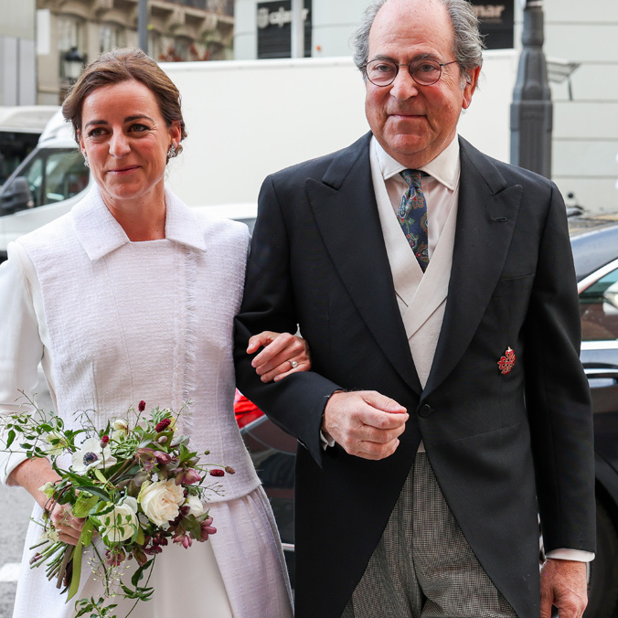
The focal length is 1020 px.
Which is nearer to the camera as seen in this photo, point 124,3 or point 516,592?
point 516,592

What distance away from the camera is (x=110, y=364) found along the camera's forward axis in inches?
85.2

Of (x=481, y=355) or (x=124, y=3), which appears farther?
(x=124, y=3)

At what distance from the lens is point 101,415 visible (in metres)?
2.17

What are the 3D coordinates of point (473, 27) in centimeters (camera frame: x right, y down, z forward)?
(35, -60, 220)

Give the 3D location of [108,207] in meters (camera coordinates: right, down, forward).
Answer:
(-0.45, -0.23, 2.28)

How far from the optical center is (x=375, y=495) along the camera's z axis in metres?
2.07

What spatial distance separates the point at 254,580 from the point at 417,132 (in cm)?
102

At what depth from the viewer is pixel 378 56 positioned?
2.12 m

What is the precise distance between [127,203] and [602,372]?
2118 mm

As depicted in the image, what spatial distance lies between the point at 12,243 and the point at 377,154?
0.82 metres

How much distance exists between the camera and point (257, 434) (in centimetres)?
368

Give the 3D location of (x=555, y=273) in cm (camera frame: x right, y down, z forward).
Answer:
(52, -7, 216)

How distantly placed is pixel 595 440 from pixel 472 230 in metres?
1.77

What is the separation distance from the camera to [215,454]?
2.22 m

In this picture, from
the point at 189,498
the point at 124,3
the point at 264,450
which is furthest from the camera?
the point at 124,3

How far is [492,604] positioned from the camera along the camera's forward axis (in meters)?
2.07

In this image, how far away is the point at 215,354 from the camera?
7.29ft

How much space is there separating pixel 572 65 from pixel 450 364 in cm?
898

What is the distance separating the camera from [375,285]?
6.81ft

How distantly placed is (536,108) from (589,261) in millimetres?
4707

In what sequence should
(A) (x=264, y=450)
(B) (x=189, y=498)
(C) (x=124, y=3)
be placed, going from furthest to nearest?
1. (C) (x=124, y=3)
2. (A) (x=264, y=450)
3. (B) (x=189, y=498)

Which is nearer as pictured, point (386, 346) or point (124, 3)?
point (386, 346)
